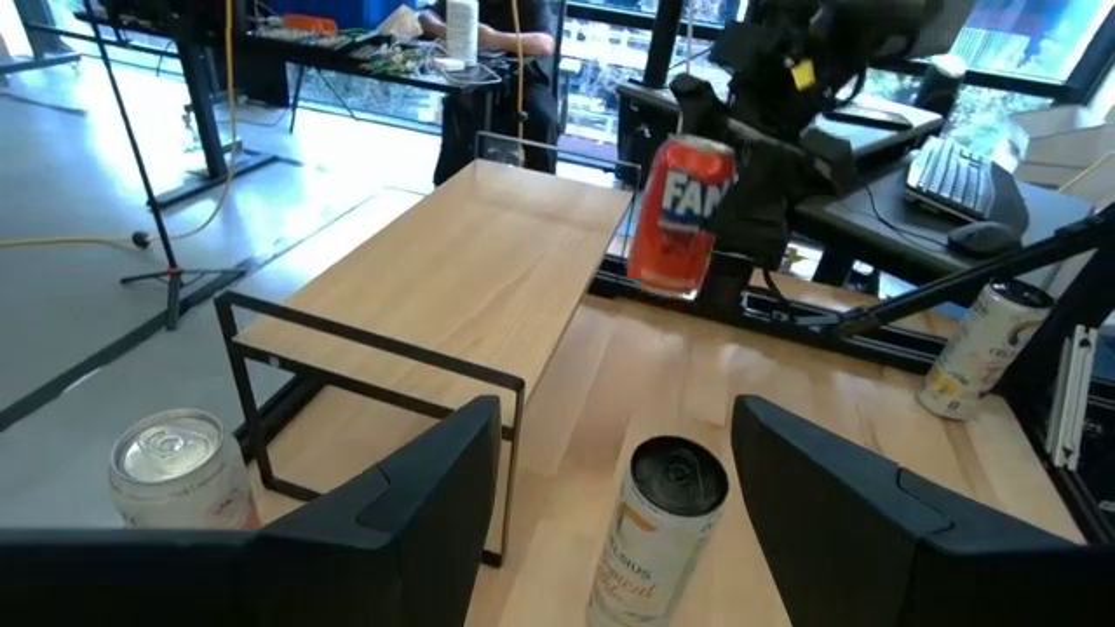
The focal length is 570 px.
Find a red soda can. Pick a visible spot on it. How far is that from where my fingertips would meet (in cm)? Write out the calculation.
Where the fingertips would meet: pixel (615, 418), depth ≈ 11.0 cm
Red soda can: pixel (676, 213), depth ≈ 43.7 cm
Forward = object depth - fingertip depth = 43.7 - 11.0 = 32.7 cm
Right of the fingertips ≈ 7.8 cm
Down from the fingertips ≈ -10.1 cm
Straight-line distance = √(forward² + right² + down²) = √(32.7² + 7.8² + (-10.1)²) = 35.1 cm
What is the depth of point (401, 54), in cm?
201.3
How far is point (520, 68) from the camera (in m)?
2.286
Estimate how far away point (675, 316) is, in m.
0.720
